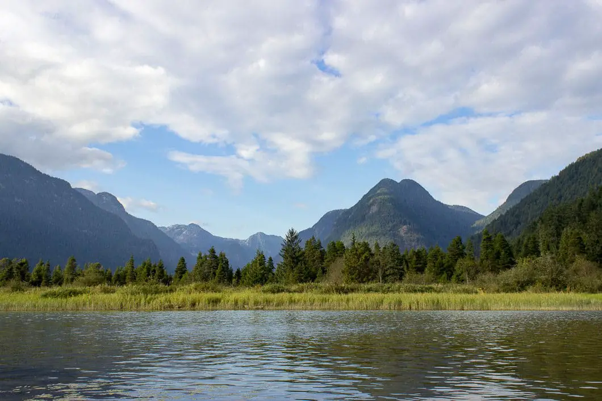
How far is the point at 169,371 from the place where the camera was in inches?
643

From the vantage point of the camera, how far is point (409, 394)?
1262 cm

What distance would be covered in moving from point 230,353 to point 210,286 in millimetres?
45152

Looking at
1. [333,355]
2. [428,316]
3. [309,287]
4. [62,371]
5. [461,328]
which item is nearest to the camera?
[62,371]

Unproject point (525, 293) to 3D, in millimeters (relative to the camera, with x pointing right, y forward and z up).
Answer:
(28550, 59562, -11875)

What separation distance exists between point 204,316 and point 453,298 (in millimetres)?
27516

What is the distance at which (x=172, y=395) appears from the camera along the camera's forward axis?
12.6 metres

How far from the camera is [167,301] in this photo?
5091cm

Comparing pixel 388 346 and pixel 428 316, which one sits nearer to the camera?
pixel 388 346

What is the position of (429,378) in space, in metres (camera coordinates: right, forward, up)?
(4.07, 14.88, -5.65)

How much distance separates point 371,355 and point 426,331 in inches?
396

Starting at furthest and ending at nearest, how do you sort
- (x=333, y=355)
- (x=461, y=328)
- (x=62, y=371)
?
(x=461, y=328)
(x=333, y=355)
(x=62, y=371)

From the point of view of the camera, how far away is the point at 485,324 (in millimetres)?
33562

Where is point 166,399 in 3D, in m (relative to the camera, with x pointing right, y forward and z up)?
(-3.48, 12.12, -5.15)

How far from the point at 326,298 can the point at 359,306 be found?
12.6 feet

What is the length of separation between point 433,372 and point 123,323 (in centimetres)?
2571

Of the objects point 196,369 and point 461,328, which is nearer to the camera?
point 196,369

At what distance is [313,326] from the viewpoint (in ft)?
107

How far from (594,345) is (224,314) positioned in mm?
30460

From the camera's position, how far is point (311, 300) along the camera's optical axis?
52375 millimetres

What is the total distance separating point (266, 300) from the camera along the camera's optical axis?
175 ft

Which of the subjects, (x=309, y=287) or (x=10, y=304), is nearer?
(x=10, y=304)

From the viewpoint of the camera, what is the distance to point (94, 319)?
124 ft
